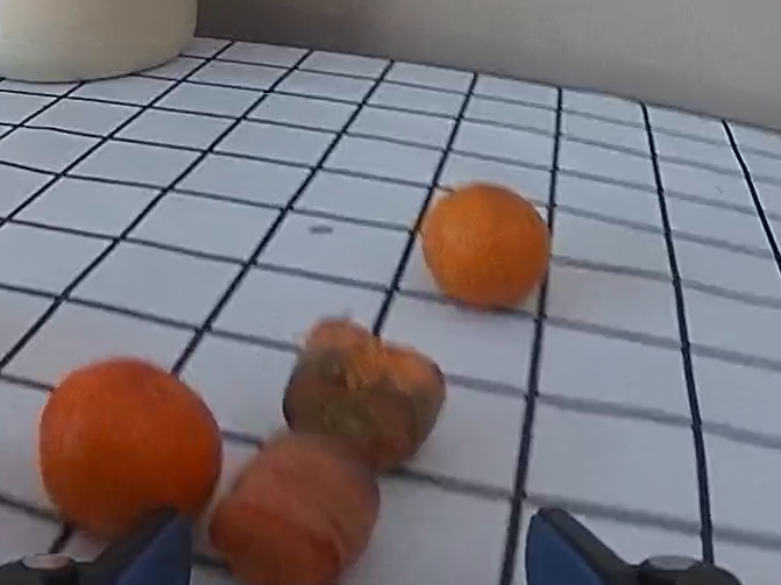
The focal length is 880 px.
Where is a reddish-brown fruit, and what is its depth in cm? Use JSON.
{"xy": [299, 514], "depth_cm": 16.2}
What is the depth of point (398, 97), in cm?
43.3
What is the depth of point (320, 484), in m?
0.168
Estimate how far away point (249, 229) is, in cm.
30.6
